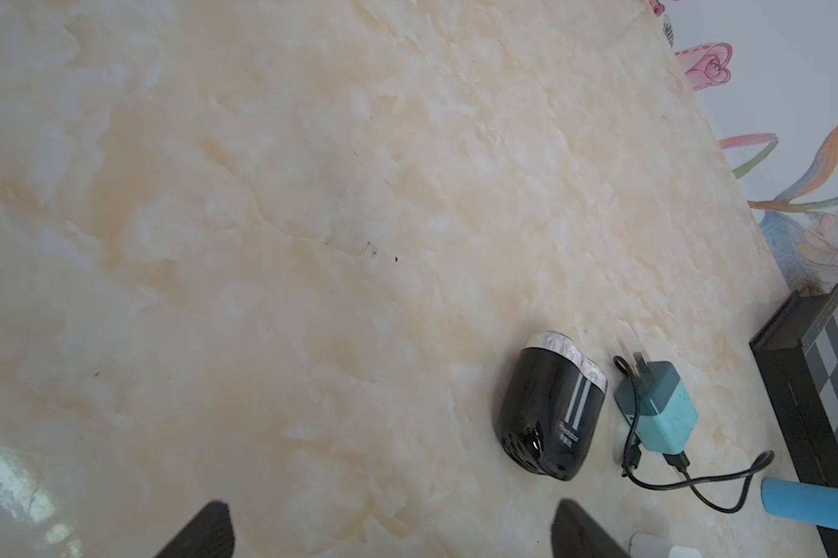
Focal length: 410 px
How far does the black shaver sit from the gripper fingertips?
15.2 cm
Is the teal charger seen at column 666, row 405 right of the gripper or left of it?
right
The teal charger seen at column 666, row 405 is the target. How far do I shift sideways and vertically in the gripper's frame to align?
right 17.8 cm, down 9.5 cm
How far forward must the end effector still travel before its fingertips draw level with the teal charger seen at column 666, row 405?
14.7 cm
